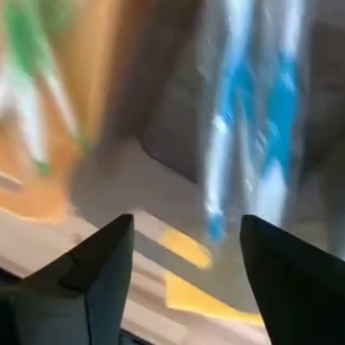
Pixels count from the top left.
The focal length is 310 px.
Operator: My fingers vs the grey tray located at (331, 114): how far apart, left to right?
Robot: Best guess: 9.3 centimeters right.
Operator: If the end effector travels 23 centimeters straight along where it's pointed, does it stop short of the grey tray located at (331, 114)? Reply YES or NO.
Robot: NO
